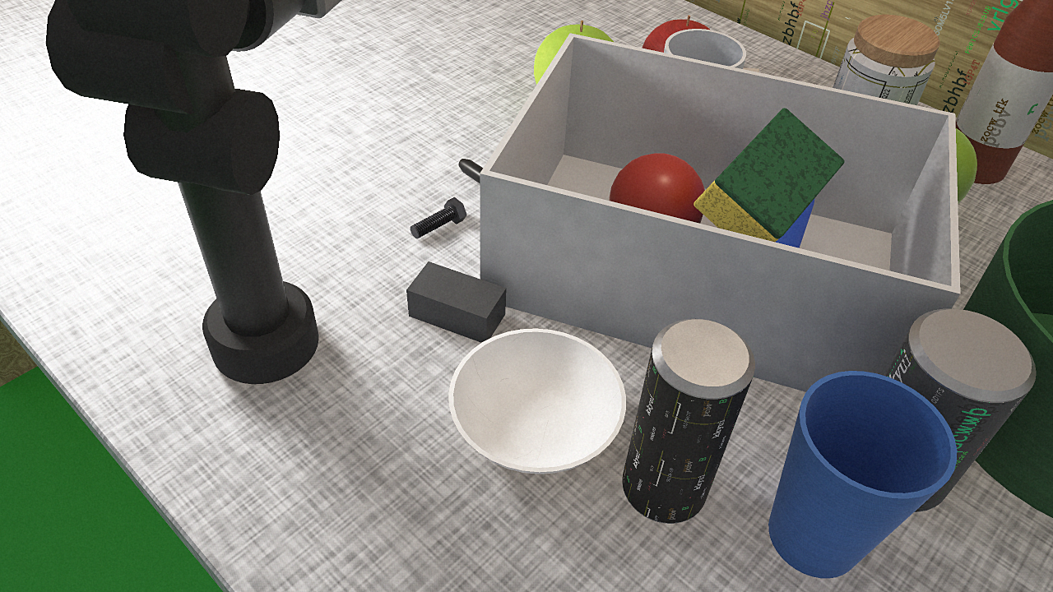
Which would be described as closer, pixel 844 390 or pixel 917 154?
pixel 844 390

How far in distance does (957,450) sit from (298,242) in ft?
1.601

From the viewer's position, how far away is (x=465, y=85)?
2.725 ft

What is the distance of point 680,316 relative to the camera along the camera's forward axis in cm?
56.7

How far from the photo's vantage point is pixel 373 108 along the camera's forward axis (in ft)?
2.615

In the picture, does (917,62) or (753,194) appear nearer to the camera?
(753,194)

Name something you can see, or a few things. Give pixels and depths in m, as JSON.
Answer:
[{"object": "cup", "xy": [868, 450], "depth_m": 0.474}, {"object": "bowl", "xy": [537, 400], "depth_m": 0.557}]

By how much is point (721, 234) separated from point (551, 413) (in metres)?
0.162

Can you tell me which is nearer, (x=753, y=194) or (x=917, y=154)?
(x=753, y=194)

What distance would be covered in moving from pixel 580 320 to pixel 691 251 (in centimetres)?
11.3

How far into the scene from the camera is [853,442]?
1.564 feet

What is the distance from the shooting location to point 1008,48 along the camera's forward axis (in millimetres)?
674

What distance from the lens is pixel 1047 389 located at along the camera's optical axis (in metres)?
0.474

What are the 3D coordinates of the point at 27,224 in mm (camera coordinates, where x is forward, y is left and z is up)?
(664, 403, 58)

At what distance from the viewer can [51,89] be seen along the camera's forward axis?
798 mm

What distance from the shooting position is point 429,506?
503 mm

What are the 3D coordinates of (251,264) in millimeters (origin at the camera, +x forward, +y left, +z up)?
(503, 168, 19)

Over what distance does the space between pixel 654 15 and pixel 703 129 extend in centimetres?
32.2
